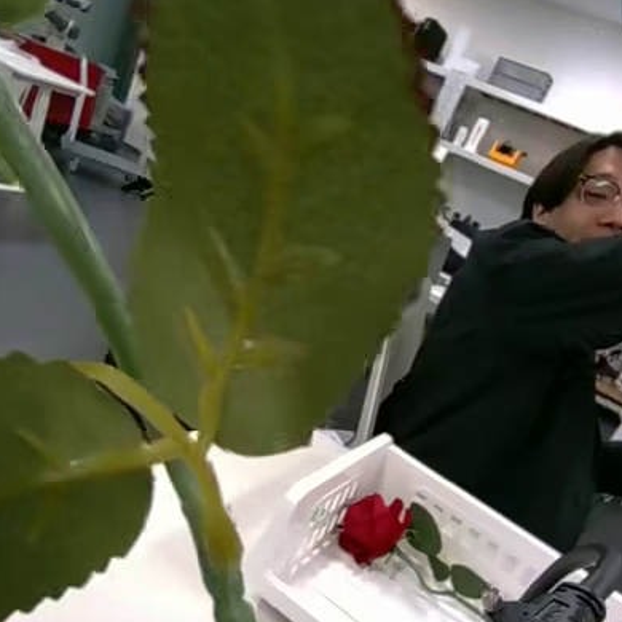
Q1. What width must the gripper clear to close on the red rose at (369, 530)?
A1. 89 millimeters

